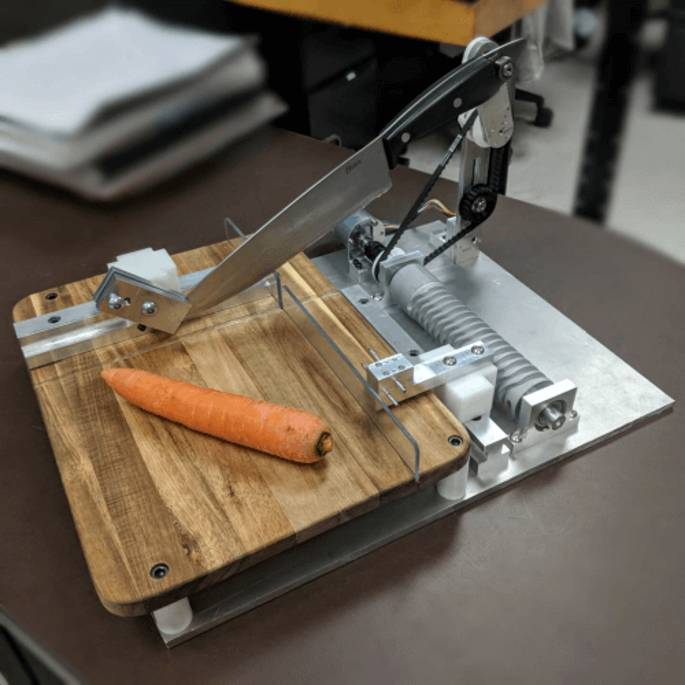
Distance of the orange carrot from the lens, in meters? 0.810 m
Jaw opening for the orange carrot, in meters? 0.029 m
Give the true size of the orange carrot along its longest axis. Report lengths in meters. 0.163 m
